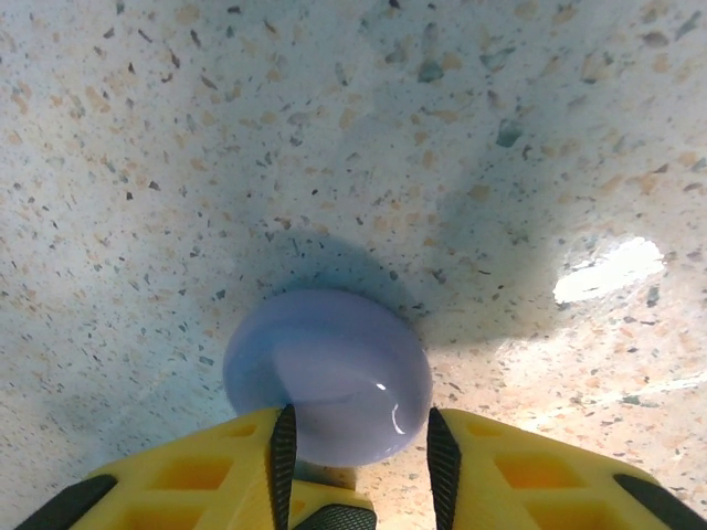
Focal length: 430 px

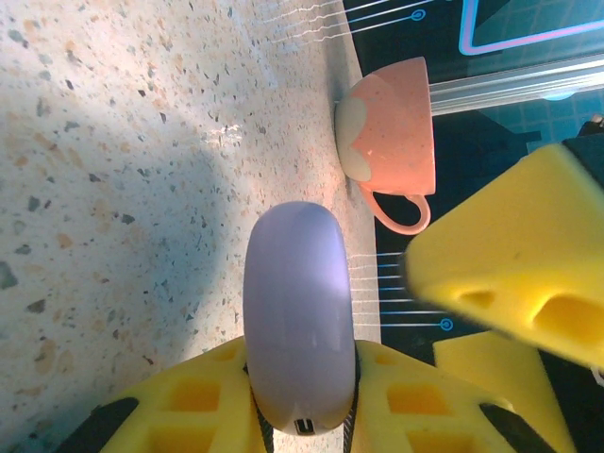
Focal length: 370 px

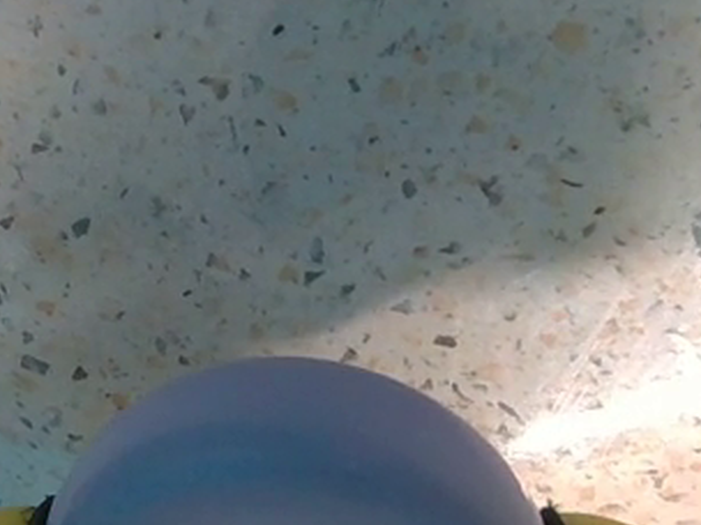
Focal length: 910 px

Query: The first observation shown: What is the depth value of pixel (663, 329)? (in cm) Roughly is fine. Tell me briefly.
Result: Close to 9 cm.
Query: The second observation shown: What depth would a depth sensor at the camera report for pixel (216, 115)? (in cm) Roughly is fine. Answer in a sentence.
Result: Its depth is about 12 cm.
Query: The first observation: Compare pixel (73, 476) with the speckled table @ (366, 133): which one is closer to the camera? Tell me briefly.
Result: The speckled table @ (366, 133).
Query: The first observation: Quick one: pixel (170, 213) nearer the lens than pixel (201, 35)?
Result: No.
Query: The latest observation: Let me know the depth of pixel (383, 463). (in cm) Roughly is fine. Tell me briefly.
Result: Roughly 8 cm.
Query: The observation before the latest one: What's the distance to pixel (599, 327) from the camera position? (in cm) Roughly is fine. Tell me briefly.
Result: Depth: 6 cm.
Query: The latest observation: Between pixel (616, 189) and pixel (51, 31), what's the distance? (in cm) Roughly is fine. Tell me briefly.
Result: 7 cm
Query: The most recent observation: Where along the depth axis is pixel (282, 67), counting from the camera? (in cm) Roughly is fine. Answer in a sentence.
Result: That's 11 cm.
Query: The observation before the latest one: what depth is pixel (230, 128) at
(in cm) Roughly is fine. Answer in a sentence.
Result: The depth is 13 cm.
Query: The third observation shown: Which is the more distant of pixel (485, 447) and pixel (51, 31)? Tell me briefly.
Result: Pixel (51, 31).
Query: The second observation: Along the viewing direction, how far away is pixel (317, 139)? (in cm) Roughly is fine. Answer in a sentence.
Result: Pixel (317, 139) sits about 26 cm away.
